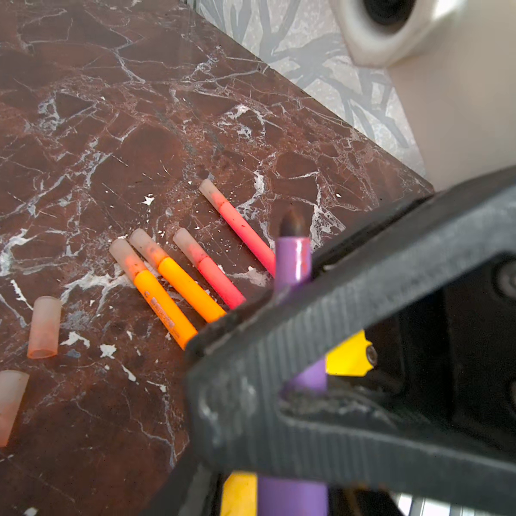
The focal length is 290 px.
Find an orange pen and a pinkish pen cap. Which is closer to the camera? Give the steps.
Orange pen: at (196, 296), depth ≈ 23.5 cm
Pinkish pen cap: at (44, 330), depth ≈ 18.8 cm
Compare the depths: 18.8 < 23.5
Closer to the camera: pinkish pen cap
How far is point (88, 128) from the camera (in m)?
0.318
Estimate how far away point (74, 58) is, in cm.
37.8
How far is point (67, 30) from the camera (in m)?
0.411
